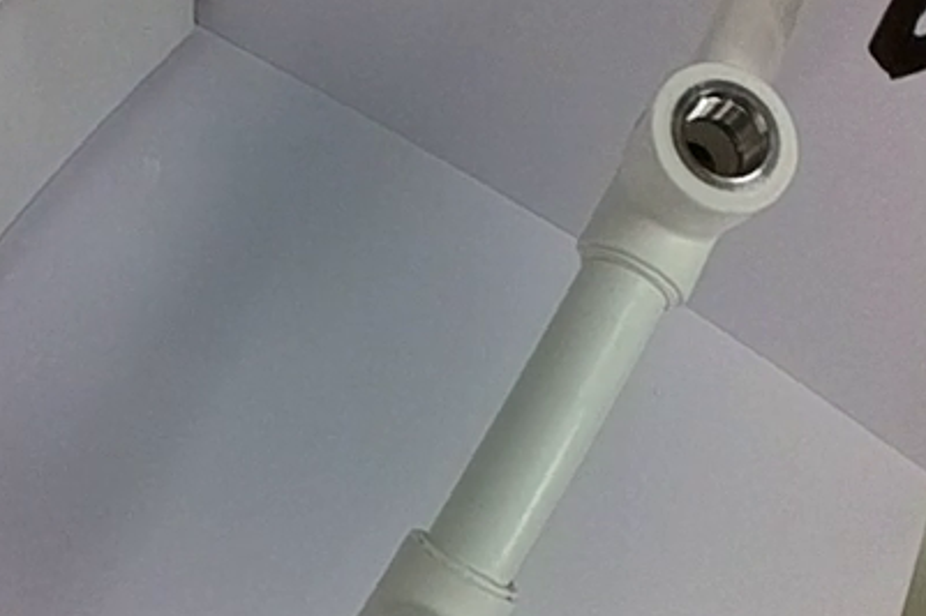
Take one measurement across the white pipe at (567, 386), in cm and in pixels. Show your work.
True size ~ 8.3 cm
Opposite edges: (466, 564), (634, 272)
Size in pixels = sqrt((634 - 466)**2 + (564 - 272)**2) = 337 px
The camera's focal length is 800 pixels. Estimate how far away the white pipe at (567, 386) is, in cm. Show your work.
Depth = focal length * true size / size in pixels = 800 * 8.3 / 337 = 19.7 cm
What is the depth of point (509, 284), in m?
0.711
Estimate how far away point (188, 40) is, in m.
0.743
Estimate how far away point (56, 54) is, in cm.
54.1
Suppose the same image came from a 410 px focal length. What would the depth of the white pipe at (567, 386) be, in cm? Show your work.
Depth = focal length * true size / size in pixels = 410 * 8.3 / 337 = 10.1 cm
